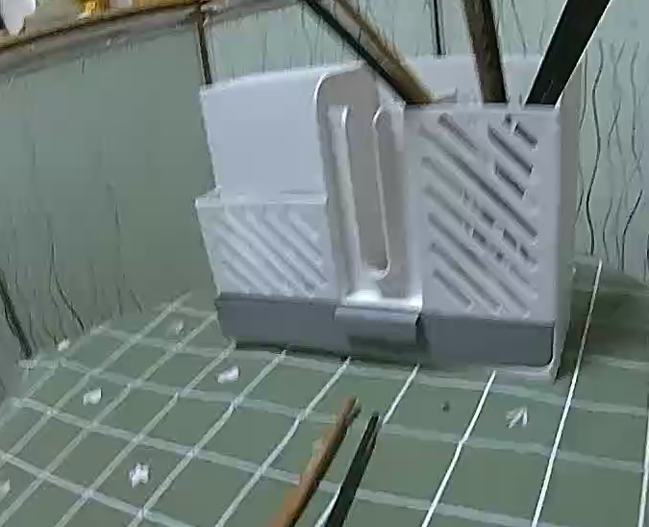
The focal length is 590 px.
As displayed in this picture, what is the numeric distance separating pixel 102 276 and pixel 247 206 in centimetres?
60.7

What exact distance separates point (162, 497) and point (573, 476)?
0.711ft

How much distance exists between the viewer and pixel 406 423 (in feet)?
1.035

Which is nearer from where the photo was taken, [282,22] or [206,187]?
[282,22]

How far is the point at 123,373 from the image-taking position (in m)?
0.430

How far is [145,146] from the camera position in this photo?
36.82 inches

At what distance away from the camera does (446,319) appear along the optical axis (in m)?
0.343

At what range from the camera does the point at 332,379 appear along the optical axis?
36.9 cm

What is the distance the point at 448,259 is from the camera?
32.8 centimetres

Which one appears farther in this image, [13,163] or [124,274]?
[124,274]

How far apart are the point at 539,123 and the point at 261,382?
232 millimetres

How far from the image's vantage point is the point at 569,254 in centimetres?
32.7

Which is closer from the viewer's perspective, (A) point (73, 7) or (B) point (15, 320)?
(B) point (15, 320)

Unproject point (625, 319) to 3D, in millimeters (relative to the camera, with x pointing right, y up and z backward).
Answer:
(211, -34, -379)

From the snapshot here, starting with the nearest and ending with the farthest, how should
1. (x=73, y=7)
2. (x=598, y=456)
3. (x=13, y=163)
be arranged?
(x=598, y=456) → (x=13, y=163) → (x=73, y=7)

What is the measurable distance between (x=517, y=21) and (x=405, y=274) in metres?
0.432

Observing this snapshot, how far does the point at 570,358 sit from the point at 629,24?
0.409 metres

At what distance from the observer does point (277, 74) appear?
37.7 cm

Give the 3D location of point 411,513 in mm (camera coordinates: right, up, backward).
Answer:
(39, -115, -253)

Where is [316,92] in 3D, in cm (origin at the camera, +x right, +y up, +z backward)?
(-0.7, 9.8, -33.2)

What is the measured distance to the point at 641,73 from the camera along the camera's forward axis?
548 mm

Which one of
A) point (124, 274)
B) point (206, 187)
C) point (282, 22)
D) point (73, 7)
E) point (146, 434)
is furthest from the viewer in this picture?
point (73, 7)

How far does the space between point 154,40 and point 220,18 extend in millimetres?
113
